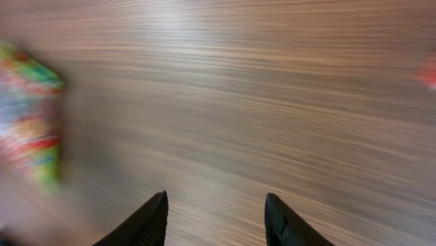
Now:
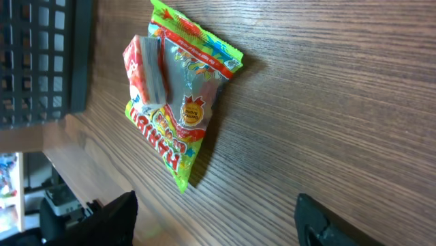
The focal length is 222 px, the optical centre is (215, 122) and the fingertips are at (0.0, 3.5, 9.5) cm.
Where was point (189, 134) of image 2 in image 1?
[37, 145]
